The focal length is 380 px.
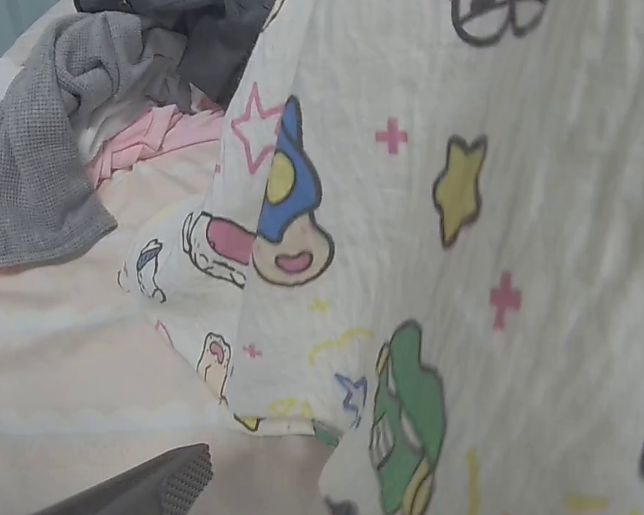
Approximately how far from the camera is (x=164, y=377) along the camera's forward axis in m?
0.22

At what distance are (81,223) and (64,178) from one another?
0.118ft

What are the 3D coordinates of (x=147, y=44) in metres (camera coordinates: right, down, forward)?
(-0.162, -0.189, 0.302)

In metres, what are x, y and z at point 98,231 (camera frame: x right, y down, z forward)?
(-0.175, -0.020, 0.277)

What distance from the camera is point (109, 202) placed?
30.5 centimetres

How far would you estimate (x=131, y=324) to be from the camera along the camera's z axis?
23.6cm

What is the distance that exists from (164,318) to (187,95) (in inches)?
9.75

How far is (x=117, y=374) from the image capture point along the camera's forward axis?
216 millimetres

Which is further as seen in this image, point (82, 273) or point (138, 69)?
point (138, 69)

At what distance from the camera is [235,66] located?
1.101 feet

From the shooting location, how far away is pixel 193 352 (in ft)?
0.73

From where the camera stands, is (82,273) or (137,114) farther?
(137,114)

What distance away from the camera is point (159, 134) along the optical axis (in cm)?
34.3

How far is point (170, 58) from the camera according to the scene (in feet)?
1.07

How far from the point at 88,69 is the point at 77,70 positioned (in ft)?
0.04

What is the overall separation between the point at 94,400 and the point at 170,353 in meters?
0.06

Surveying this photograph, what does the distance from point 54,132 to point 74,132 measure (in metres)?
0.04

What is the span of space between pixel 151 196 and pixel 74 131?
0.08 metres

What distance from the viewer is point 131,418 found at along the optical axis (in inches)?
7.92

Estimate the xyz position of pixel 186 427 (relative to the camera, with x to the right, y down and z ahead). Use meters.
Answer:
(-0.080, 0.096, 0.201)
